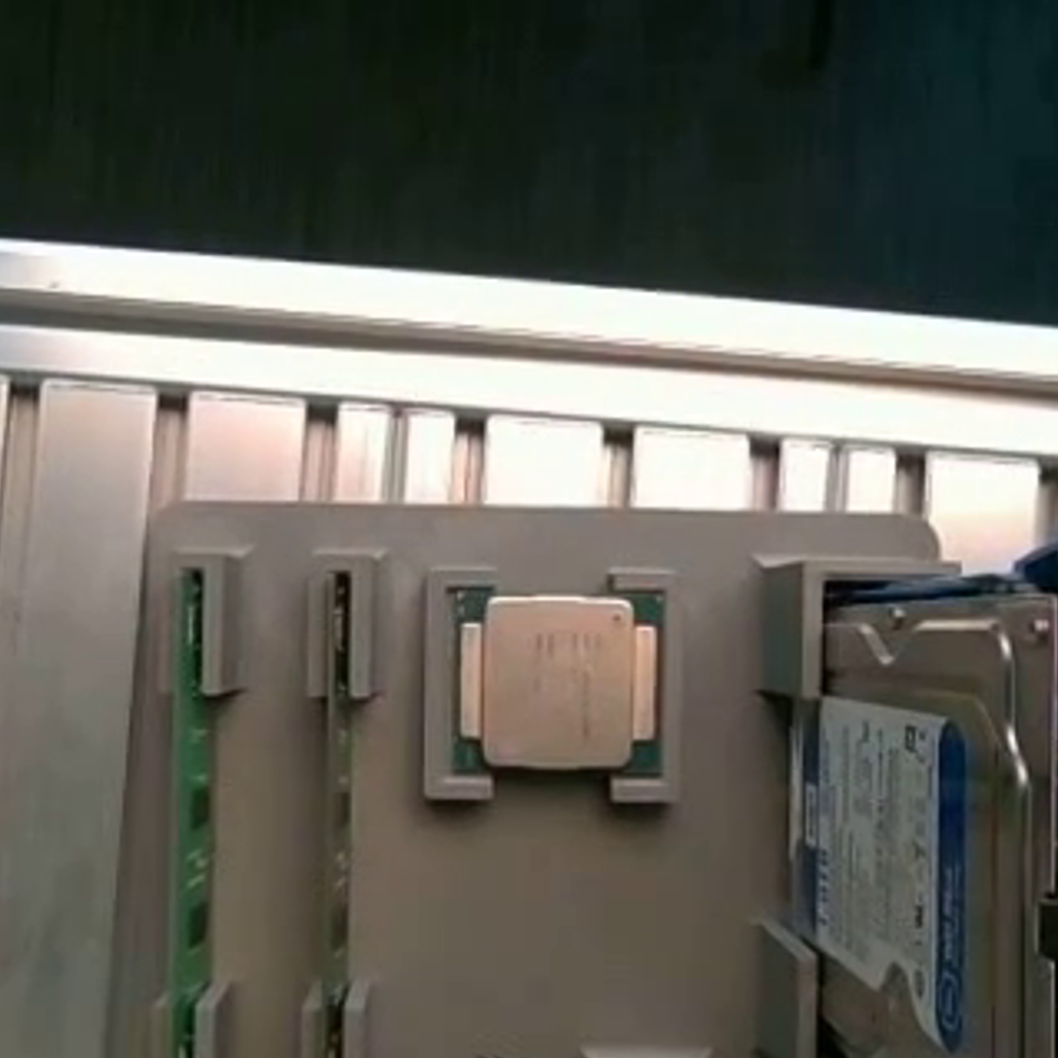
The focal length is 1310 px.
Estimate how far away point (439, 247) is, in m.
1.231
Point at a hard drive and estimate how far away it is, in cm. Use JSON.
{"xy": [986, 844], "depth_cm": 21.9}
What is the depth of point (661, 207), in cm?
124.1
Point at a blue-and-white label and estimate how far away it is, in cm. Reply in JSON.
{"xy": [877, 771], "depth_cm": 27.4}
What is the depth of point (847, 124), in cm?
125.4
